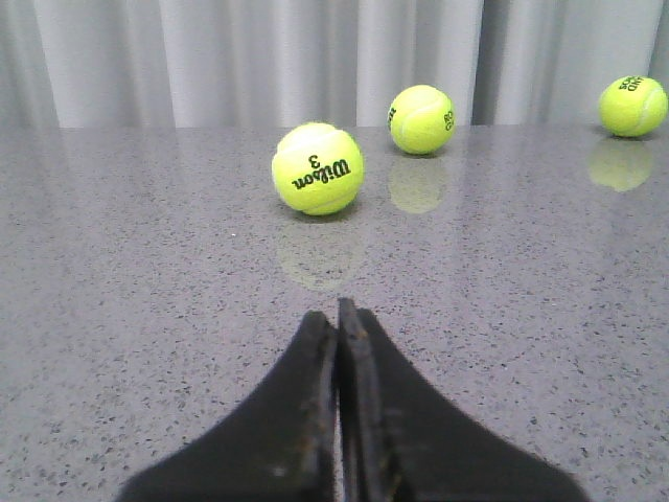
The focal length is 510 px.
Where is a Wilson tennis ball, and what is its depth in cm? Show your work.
Position in the image: (632, 104)
Endpoints: (633, 76), (633, 136)
Size in the image = 136 − 76 = 60 px
Real size ≈ 6.4 cm
Distance from the camera = focal length × real size ÷ size in the image = 510 × 6.4 ÷ 60 = 54.4 cm
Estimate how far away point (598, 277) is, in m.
0.301
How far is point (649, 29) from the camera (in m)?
0.612
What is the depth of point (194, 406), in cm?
21.6
